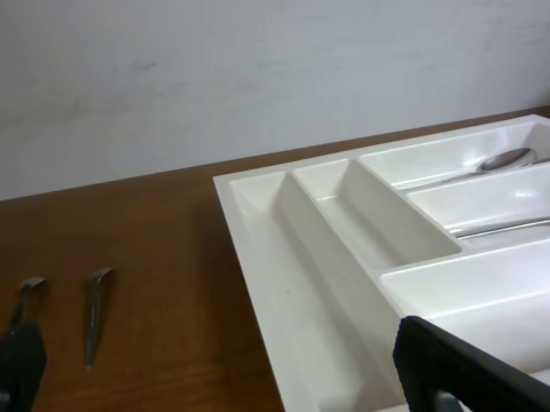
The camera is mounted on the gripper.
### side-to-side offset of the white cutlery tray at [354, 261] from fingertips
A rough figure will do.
10cm right.

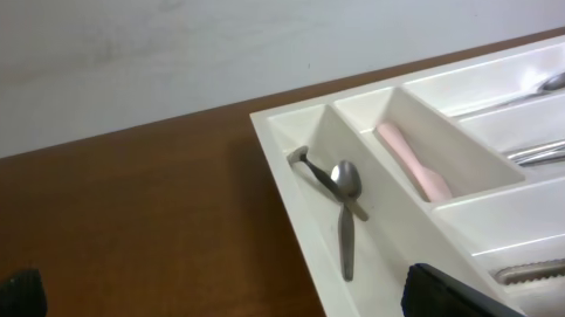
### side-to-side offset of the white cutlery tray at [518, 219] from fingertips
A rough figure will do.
21cm right.

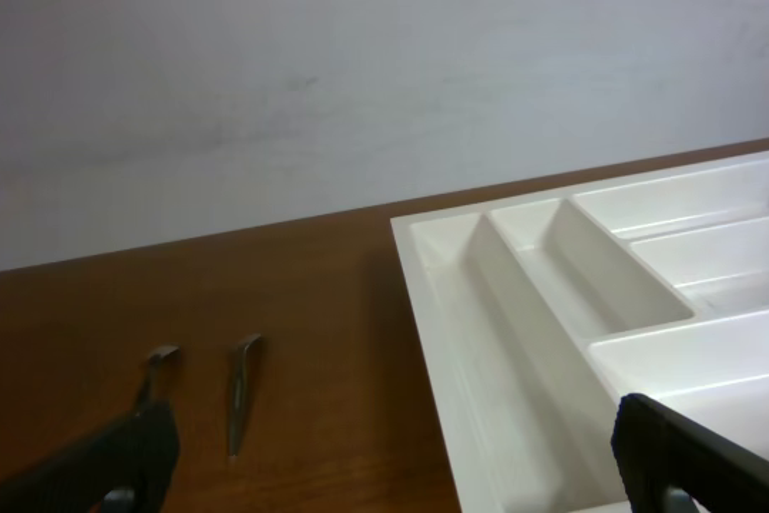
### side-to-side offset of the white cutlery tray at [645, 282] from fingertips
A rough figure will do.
18cm right.

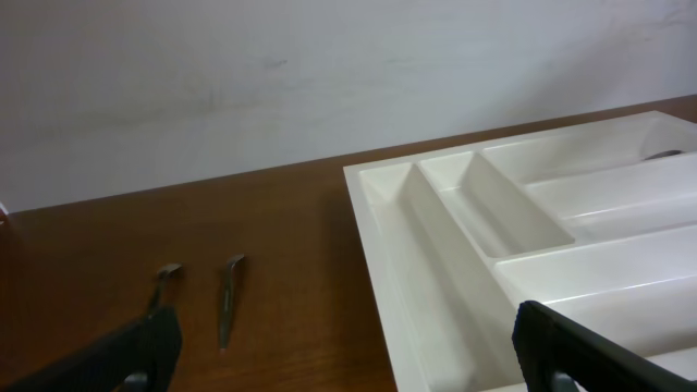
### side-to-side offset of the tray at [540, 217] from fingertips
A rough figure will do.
18cm right.

